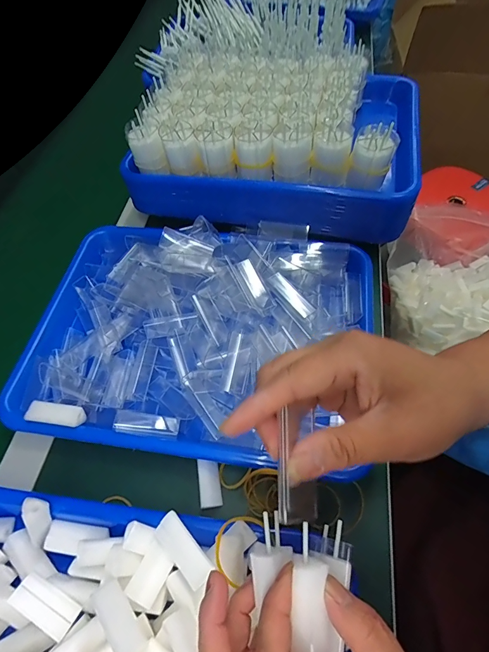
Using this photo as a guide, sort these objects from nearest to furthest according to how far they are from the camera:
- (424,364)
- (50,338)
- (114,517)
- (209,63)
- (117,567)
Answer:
(424,364) < (117,567) < (114,517) < (50,338) < (209,63)

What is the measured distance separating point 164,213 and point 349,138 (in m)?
0.225

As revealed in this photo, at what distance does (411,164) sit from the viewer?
37.5cm

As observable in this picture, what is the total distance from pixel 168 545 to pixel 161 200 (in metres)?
0.349

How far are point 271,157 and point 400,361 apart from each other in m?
0.281

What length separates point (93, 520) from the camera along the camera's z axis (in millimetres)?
277

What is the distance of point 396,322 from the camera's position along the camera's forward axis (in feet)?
2.876

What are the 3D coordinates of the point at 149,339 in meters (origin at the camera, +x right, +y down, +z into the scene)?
(-0.095, 0.014, 0.362)

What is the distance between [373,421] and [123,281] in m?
0.301

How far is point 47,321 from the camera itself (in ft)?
1.226

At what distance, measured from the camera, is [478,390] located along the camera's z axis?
7.55 inches

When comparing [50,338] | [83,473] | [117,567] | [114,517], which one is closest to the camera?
[117,567]

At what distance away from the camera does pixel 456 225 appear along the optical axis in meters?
0.810

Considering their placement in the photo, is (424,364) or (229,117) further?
(229,117)

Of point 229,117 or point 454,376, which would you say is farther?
point 229,117

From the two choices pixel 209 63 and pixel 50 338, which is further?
pixel 209 63

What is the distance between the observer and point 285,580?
172 mm

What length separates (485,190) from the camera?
3.251 feet

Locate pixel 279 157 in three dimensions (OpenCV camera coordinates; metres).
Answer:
(0.036, -0.176, 0.374)

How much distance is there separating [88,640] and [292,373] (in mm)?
227

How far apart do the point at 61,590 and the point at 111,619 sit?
2.57 inches

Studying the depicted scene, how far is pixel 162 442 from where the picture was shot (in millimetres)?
304

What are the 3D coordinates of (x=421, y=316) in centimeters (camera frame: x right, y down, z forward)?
(40.1, -2.2, 81.4)
